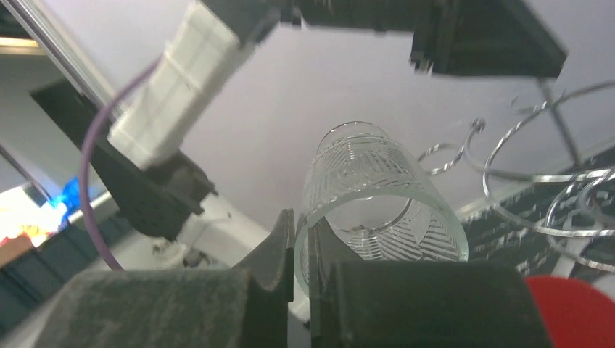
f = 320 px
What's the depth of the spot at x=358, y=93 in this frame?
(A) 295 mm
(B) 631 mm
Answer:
B
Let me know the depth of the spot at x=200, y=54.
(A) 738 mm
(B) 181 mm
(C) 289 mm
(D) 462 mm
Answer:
C
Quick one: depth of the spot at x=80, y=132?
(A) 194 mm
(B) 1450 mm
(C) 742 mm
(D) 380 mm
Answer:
C
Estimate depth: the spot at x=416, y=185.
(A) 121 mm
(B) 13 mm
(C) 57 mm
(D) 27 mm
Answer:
A
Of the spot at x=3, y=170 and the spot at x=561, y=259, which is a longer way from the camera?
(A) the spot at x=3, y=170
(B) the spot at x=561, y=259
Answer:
A
